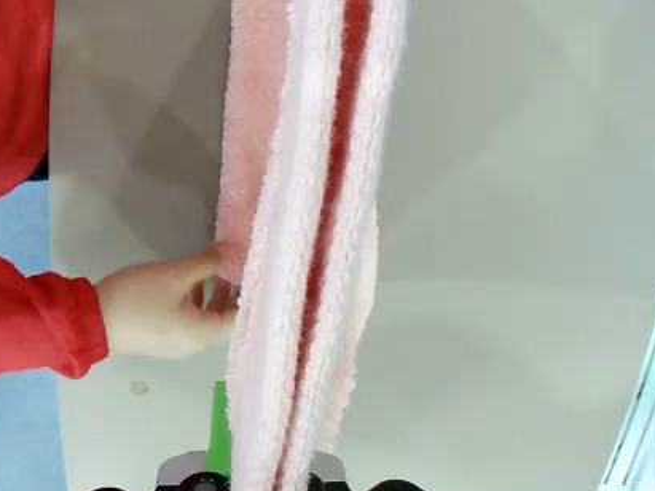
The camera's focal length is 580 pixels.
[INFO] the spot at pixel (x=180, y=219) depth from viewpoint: 51.9 centimetres.
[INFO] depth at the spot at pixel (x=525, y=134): 46.8 centimetres.
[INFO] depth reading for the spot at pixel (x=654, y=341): 63.5 centimetres.
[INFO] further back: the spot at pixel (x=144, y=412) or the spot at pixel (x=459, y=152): The spot at pixel (x=144, y=412).
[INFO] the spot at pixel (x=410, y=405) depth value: 53.6 centimetres.
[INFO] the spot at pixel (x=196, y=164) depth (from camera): 50.4 centimetres.
